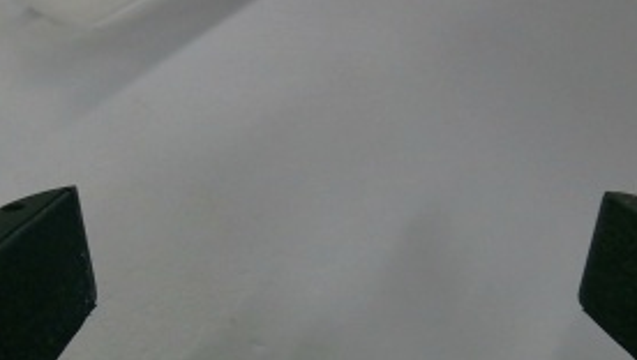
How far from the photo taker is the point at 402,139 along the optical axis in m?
0.18

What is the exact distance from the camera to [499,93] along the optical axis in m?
0.19

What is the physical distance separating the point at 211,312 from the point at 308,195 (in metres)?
0.05

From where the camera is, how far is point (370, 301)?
14.2 centimetres

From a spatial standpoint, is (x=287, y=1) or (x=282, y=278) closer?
(x=282, y=278)

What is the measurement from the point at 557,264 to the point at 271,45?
0.13m

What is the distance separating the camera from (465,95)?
19.1 centimetres

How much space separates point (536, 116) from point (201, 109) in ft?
0.40

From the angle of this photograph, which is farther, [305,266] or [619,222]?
[305,266]

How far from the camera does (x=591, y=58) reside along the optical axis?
0.674 feet

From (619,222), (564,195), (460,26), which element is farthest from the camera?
(460,26)

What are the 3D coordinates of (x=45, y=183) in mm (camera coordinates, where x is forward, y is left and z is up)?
(160, 89, -1)

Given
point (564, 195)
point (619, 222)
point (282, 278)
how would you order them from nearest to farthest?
point (619, 222) → point (282, 278) → point (564, 195)

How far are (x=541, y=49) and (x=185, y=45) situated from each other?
0.466 ft

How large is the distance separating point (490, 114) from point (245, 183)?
0.09 metres

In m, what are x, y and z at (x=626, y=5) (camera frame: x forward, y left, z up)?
(0.226, -0.133, 0.075)

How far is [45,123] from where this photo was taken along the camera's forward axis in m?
0.17

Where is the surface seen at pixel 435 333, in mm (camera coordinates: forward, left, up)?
(137, -32, -43)

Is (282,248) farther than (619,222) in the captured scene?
Yes

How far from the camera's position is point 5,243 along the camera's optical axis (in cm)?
6.9

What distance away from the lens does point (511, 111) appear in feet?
0.61

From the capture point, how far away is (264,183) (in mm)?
164

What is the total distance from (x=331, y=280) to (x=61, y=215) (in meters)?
0.08
